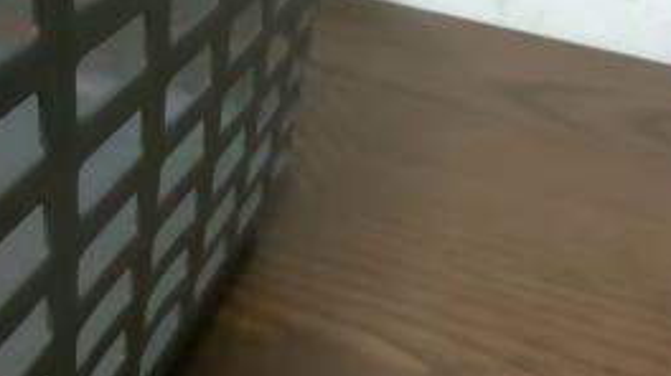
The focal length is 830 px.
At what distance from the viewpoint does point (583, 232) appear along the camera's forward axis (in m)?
0.404

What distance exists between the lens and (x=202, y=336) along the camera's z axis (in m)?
0.334

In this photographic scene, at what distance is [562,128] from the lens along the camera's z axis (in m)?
0.490

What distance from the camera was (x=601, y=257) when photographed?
38.9 centimetres

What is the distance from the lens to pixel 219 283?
33.8cm

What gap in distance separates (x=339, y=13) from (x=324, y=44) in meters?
0.052

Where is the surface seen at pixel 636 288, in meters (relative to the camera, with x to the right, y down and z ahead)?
(0.141, 0.047, 0.371)

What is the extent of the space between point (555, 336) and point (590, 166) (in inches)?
5.76

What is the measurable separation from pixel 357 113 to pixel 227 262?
176 mm

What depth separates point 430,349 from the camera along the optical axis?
33.4cm

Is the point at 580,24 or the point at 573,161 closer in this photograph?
the point at 573,161

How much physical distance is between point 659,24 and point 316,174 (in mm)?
302

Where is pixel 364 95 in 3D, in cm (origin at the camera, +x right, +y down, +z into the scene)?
(1.9, -5.6, 50.2)

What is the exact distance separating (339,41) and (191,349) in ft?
0.941

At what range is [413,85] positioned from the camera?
51.7 centimetres

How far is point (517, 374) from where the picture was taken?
325 mm

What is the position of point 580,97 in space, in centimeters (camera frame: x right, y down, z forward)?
(16.1, -5.9, 52.4)

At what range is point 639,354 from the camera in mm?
337

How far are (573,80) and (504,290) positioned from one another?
23.2 centimetres
